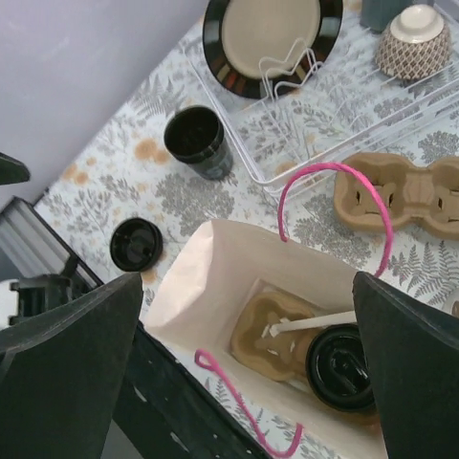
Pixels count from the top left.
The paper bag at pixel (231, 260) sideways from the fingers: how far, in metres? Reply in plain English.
It's 0.017 m left.

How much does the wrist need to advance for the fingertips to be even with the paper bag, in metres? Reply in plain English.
0.137 m along the approach axis.

